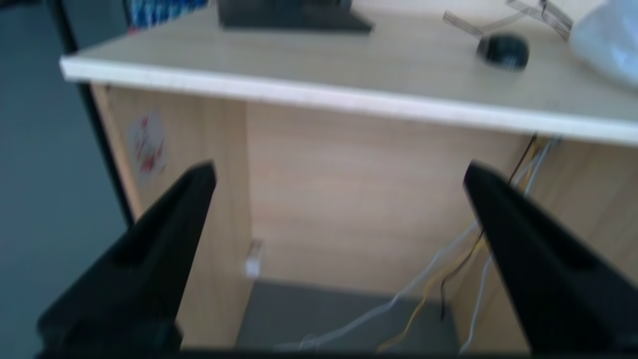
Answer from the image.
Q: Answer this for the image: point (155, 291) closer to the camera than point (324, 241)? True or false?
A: true
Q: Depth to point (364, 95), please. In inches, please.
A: 8.9
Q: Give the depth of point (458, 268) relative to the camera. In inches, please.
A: 43.6
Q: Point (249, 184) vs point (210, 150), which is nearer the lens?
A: point (210, 150)
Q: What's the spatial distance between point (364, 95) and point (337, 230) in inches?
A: 33.7
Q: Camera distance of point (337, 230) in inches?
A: 41.5
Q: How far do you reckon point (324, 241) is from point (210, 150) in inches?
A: 23.1
